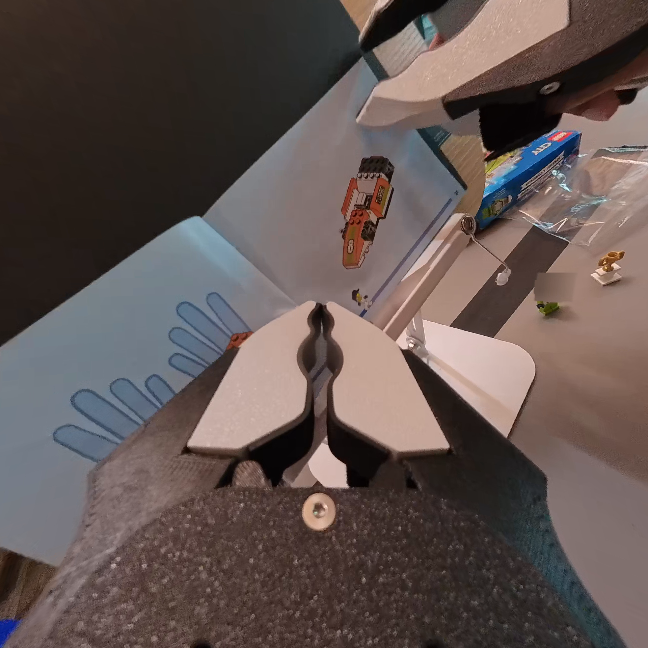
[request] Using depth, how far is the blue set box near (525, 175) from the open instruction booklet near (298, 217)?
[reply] Somewhere around 14.9 inches.
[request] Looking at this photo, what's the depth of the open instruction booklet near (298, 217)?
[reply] Depth: 5.4 inches.
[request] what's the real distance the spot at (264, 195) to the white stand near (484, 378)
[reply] They're about 10.5 inches apart.
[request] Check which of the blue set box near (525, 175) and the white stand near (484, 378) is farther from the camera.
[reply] It's the blue set box.
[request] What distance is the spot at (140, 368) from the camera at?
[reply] Its depth is about 4.6 inches.
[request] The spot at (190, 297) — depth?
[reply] It's 4.7 inches away.
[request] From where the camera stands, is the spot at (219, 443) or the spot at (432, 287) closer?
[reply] Closer: the spot at (219, 443)
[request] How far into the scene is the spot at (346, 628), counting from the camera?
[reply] Around 1.5 inches.
